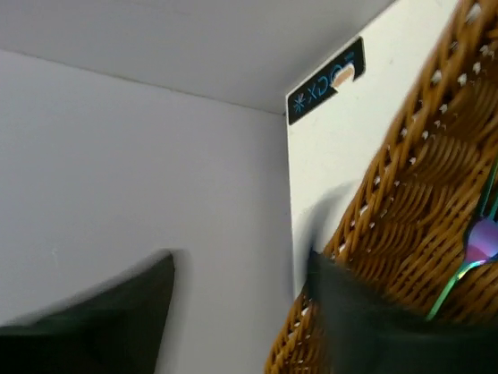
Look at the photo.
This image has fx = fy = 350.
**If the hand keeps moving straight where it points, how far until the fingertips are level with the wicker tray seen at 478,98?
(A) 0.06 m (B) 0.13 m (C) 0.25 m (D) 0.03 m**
(A)

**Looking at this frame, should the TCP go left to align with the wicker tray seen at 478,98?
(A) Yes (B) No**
(B)

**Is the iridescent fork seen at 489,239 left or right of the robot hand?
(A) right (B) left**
(A)

